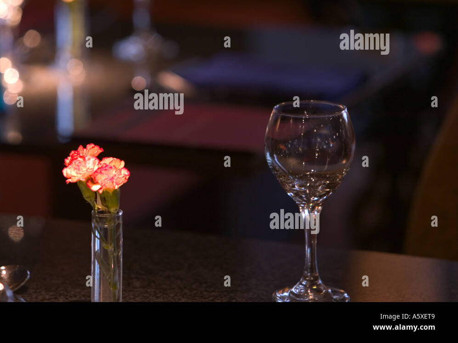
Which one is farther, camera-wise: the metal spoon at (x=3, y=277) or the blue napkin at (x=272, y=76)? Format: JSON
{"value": "blue napkin"}
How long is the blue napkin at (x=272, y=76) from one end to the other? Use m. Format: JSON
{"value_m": 0.28}
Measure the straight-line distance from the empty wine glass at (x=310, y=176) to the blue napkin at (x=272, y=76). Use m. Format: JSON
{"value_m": 0.80}
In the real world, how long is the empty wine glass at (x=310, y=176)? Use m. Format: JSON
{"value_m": 0.18}
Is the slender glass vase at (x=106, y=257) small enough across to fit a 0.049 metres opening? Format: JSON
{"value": true}
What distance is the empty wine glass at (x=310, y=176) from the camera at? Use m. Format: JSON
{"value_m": 1.21}
